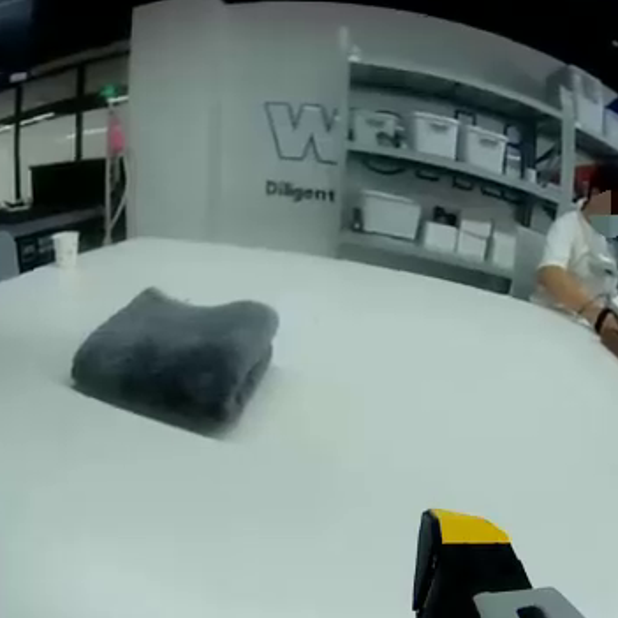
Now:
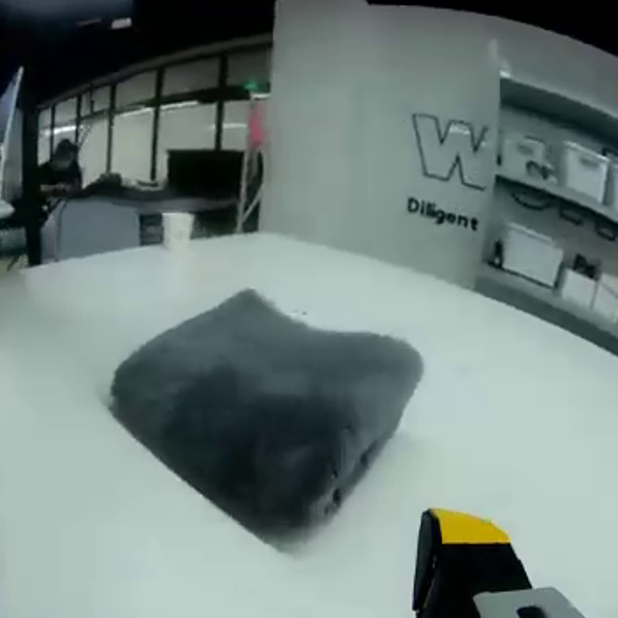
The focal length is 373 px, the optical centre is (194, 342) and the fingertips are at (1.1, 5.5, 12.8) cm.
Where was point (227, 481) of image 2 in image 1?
[169, 405]
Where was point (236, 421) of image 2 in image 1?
[166, 367]
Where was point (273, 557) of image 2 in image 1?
[209, 441]
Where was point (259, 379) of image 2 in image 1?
[171, 341]
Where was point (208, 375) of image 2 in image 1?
[138, 347]
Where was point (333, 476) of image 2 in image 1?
[233, 384]
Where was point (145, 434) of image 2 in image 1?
[106, 394]
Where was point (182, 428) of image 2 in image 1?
[132, 381]
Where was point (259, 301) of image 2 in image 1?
[159, 294]
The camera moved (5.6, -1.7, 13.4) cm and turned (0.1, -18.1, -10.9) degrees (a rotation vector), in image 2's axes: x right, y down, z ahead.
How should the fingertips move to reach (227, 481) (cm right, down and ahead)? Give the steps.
Match in image 1: (169, 405)
Lens distortion: too large to triangulate
Depth ≈ 20.8 cm
Right of the camera ≈ 2.0 cm
Down from the camera ≈ 8.2 cm
From the fingertips = (right, down, depth) − fingertips = (2.0, 8.2, 20.8) − (1.1, 5.5, 12.8) = (0.9, 2.7, 8.0) cm
Is that point where the fingertips would close? no
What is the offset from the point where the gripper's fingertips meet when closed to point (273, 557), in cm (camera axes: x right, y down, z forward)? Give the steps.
Match in image 1: (209, 441)
Lens distortion: too large to triangulate
Depth ≈ 17.8 cm
Right of the camera ≈ 4.4 cm
Down from the camera ≈ 11.9 cm
From the fingertips = (right, down, depth) − fingertips = (4.4, 11.9, 17.8) − (1.1, 5.5, 12.8) = (3.3, 6.4, 5.0) cm
Is that point where the fingertips would close? no
